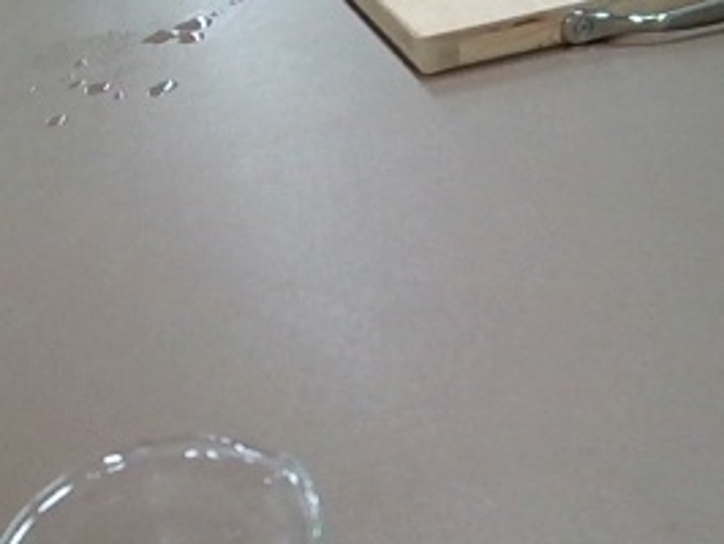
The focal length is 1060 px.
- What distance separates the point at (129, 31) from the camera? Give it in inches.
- 22.0 in.
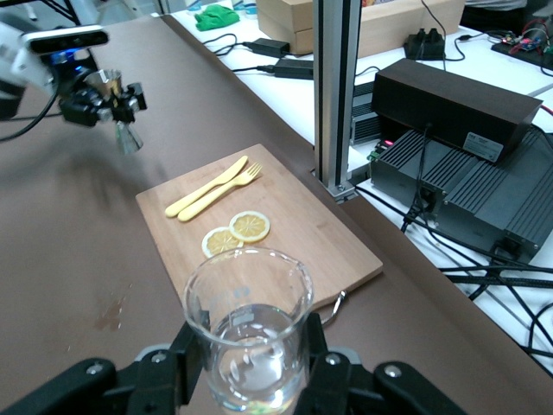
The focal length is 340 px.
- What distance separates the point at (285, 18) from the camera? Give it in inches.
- 34.7 in.
